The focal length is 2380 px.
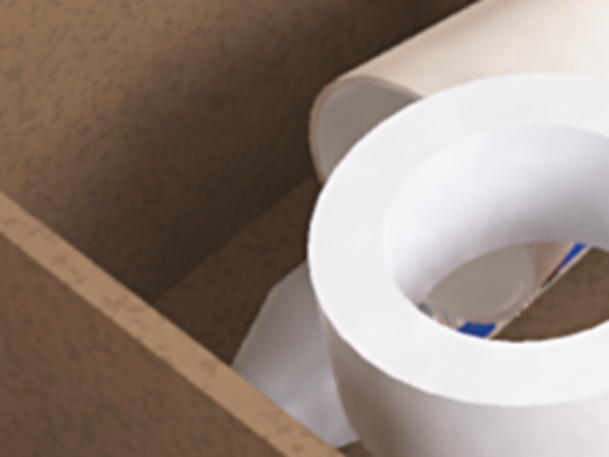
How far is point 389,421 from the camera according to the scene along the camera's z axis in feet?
2.018

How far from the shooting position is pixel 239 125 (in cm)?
81.5

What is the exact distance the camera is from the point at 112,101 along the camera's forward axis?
0.745 m

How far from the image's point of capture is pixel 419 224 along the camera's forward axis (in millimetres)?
655

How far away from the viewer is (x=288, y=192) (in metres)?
0.870
